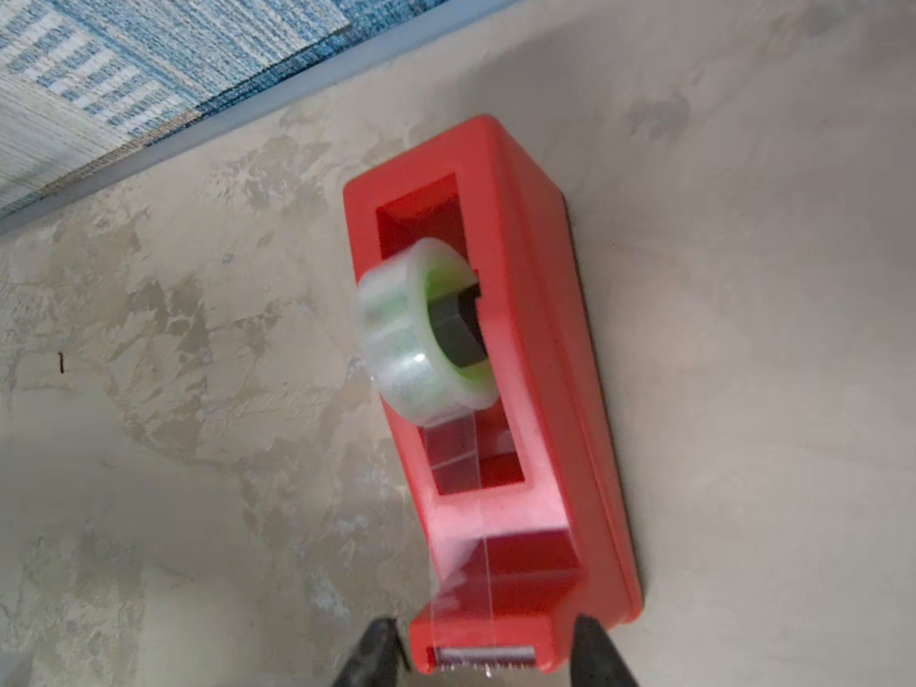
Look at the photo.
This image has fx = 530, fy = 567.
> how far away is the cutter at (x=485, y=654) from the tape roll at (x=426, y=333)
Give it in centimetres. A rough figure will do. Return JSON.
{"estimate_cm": 8}
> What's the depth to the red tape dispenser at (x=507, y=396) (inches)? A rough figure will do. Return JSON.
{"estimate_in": 6}
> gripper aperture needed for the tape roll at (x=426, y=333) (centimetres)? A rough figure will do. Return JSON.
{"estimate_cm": 3}
